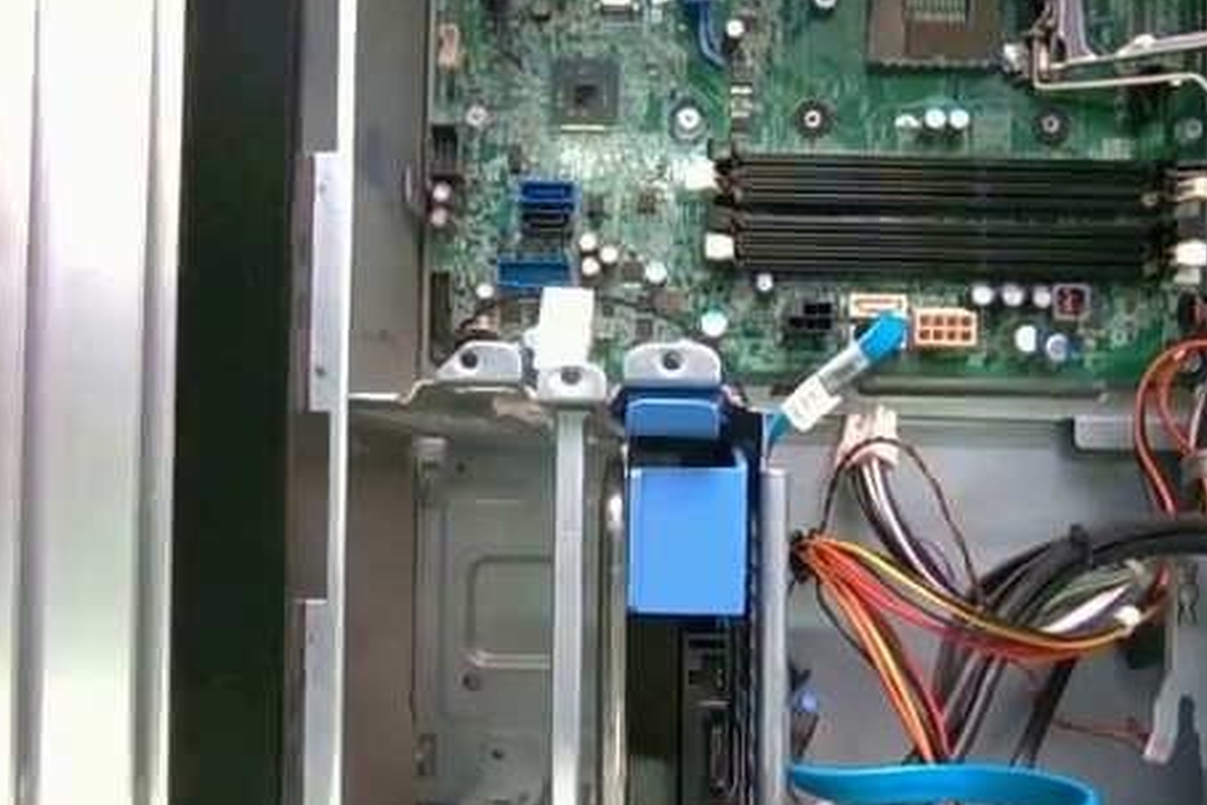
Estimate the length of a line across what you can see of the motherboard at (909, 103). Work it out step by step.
Actual size ≈ 24.1 cm
Edge pixels: (432, 103), (1205, 103)
Size in the image = 1205 - 432 = 773 px
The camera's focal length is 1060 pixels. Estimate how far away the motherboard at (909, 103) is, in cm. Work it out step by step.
Depth = focal length · actual size / size in the image = 1060 · 24.1 / 773 = 33.0 cm
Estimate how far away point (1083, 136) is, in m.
0.326
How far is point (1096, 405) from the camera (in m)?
0.334
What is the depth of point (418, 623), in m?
0.339
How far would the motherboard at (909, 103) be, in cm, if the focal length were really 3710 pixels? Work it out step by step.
Depth = focal length · actual size / size in the image = 3710 · 24.1 / 773 = 115.7 cm
